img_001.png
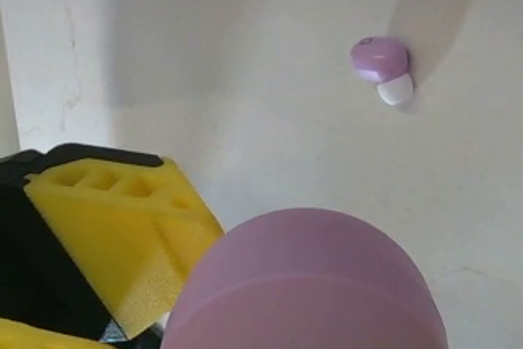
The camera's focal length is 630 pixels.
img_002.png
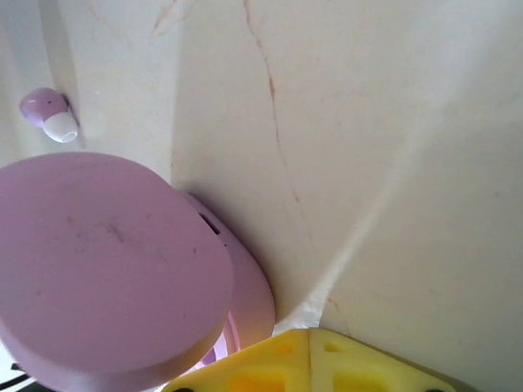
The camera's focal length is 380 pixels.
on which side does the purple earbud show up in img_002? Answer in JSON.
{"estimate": "left"}

